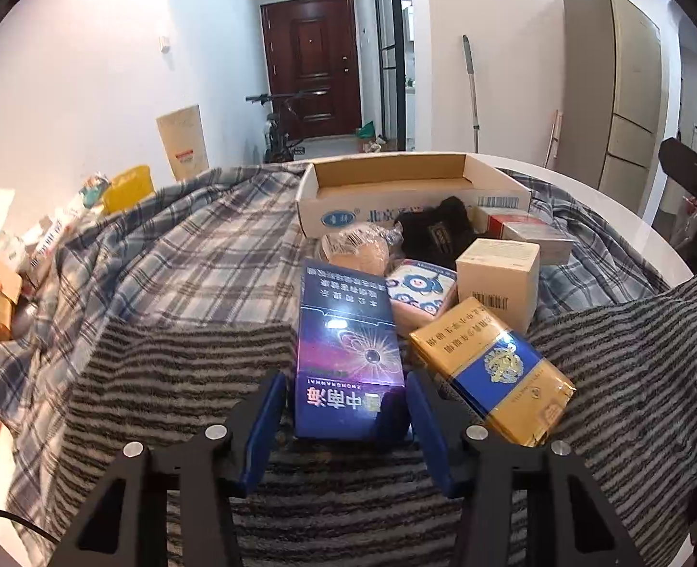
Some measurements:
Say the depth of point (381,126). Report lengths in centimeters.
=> Point (381,126) sits about 297.1 cm away.
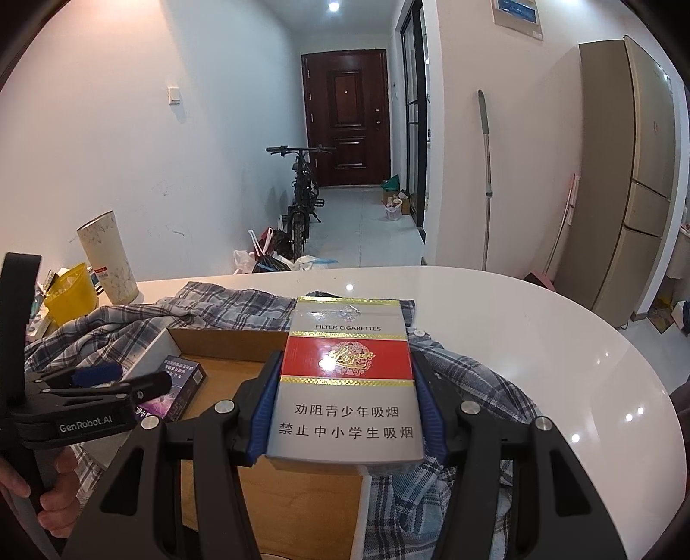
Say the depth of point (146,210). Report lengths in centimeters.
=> Point (146,210) sits about 83.8 cm away.
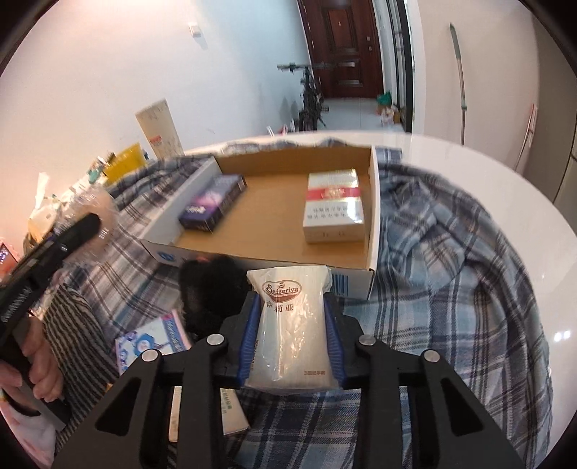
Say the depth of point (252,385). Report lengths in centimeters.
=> Point (252,385) sits about 9.0 cm away.
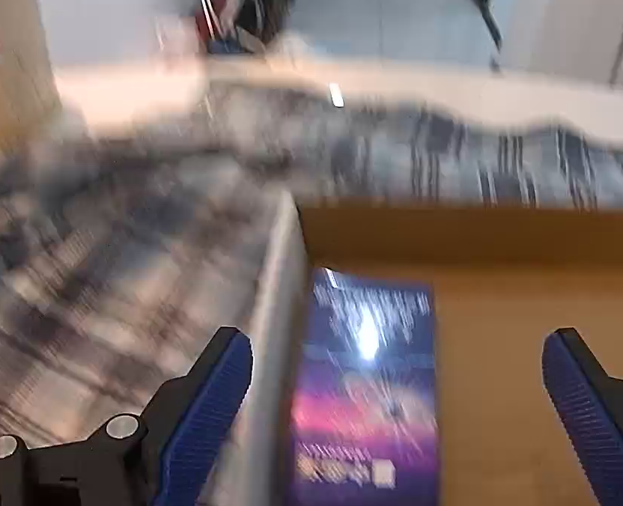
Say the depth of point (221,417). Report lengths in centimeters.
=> Point (221,417) sits about 9.6 cm away.
